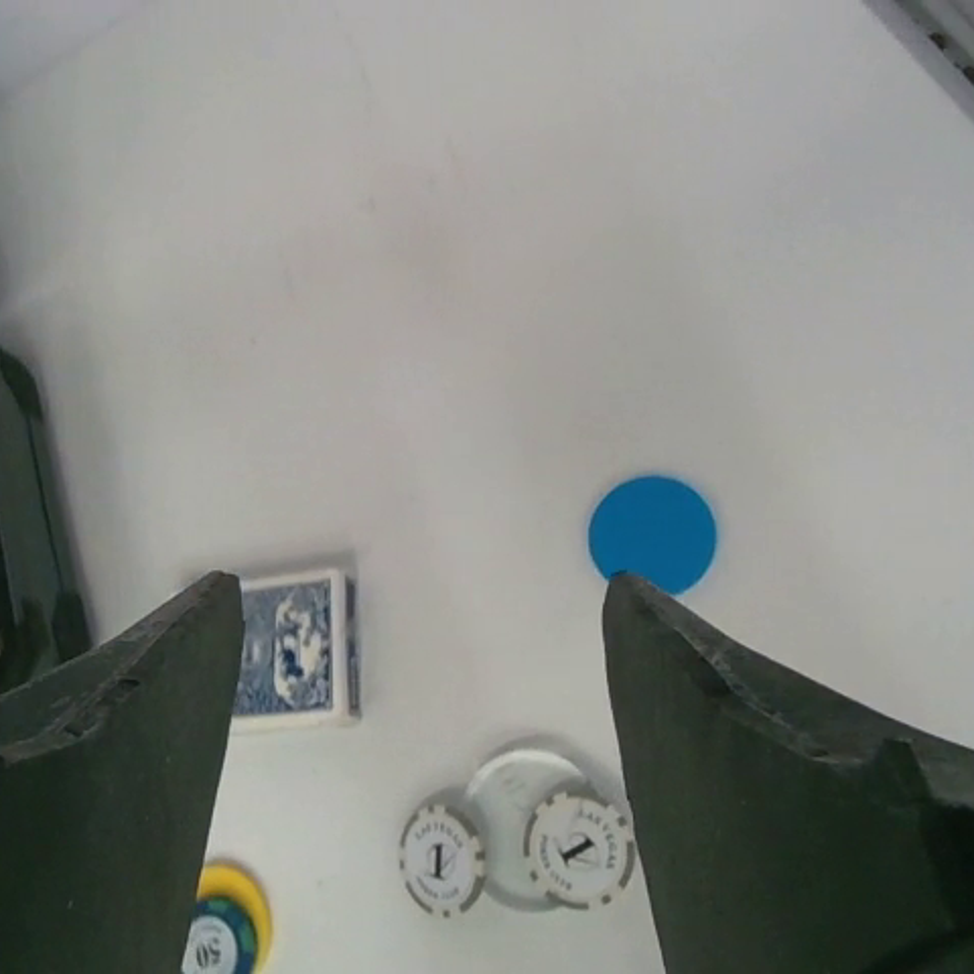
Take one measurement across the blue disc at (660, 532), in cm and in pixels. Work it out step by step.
Actual span ≈ 4.9 cm
Edge pixels: (593, 516), (715, 546)
Apparent span = √((715 - 593)² + (546 - 516)²) = 126 px
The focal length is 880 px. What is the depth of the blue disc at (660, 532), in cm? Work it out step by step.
Depth = focal length · actual span / apparent span = 880 · 4.9 / 126 = 34.2 cm
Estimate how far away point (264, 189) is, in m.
0.49
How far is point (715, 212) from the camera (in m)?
0.39
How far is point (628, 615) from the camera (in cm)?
13.1
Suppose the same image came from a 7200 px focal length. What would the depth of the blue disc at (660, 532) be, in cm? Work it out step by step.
Depth = focal length · actual span / apparent span = 7200 · 4.9 / 126 = 280.0 cm
